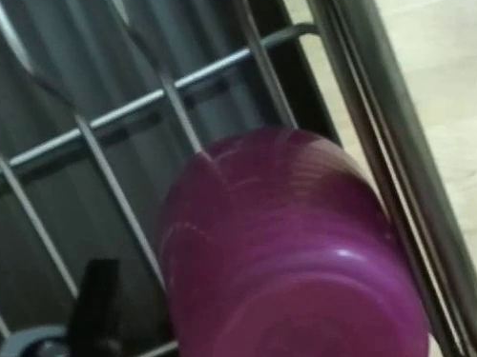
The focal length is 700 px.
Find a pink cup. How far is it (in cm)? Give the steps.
Position in the image: (289, 288)
Endpoints: (172, 320), (402, 259)
Size in the image = sqrt((402 - 172)**2 + (320 - 259)**2) = 238 px
Real size ~ 5.6 cm
Depth = focal length * real size / size in the image = 700 * 5.6 / 238 = 16.5 cm
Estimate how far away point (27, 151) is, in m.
0.243
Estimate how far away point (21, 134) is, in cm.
24.1
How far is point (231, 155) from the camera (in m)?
0.209
